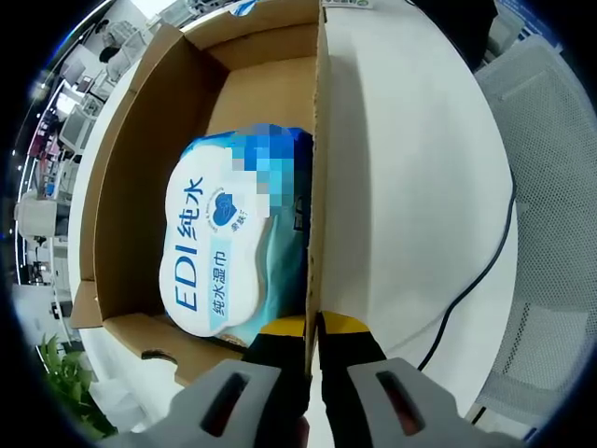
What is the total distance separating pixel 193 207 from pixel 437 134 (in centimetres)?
19.4

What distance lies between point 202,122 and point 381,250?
21.5cm

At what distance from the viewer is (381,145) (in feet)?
0.466

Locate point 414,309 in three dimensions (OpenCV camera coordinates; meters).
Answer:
(0.079, 0.063, 0.125)

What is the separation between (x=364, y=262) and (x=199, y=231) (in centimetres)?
10.8

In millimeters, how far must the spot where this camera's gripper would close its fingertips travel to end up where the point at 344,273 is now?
34

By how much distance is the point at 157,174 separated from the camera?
12.9cm

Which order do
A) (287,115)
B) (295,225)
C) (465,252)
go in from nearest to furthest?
1. (295,225)
2. (465,252)
3. (287,115)

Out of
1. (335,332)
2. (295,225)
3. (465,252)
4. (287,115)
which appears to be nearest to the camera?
(335,332)

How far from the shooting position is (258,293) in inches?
3.30

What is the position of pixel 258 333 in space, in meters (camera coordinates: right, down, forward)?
(-0.023, 0.048, 0.077)

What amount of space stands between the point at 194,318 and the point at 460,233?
0.193 m

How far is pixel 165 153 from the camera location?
0.135 m

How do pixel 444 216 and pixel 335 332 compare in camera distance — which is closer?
pixel 335 332

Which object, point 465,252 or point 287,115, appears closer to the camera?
point 465,252

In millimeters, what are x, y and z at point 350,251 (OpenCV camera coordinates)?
(28, 18, 138)

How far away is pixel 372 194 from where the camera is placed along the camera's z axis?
0.139m

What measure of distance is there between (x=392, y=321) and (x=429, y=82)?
9.28 inches

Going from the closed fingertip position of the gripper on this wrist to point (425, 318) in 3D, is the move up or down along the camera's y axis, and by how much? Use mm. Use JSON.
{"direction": "down", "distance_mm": 21}

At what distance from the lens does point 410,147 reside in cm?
13.8

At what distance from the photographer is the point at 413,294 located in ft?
0.415

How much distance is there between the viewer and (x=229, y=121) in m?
0.166

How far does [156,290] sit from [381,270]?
18.9cm

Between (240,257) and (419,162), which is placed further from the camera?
(419,162)

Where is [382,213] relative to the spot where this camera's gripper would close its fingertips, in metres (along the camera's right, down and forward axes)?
(0.055, -0.060, 0.012)

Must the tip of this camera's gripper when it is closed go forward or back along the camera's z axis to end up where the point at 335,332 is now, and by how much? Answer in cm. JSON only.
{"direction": "back", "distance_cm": 4.4}

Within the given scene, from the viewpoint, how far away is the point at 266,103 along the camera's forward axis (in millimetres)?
161
